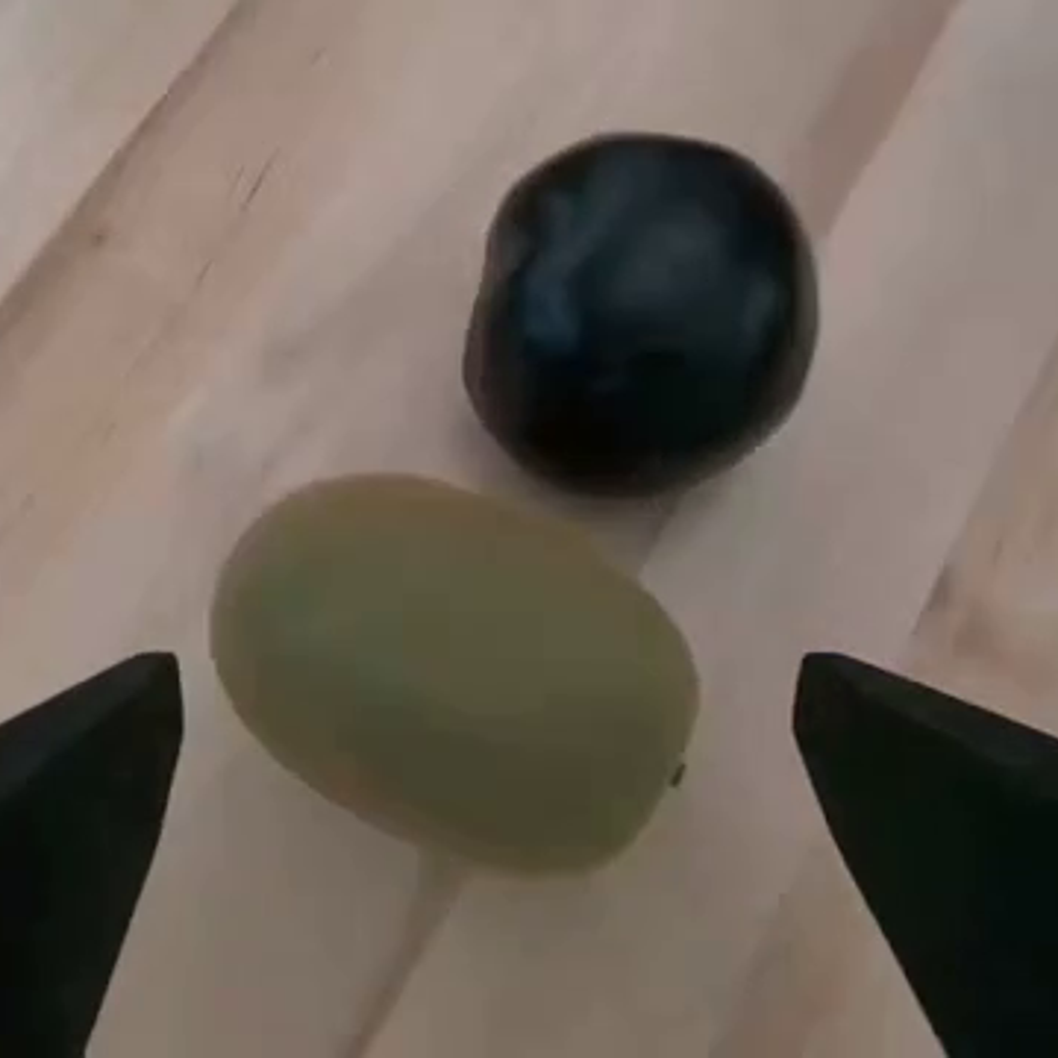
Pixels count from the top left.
Does the blackish fruit surpass 120 millimetres in width? (yes/no)
=> No
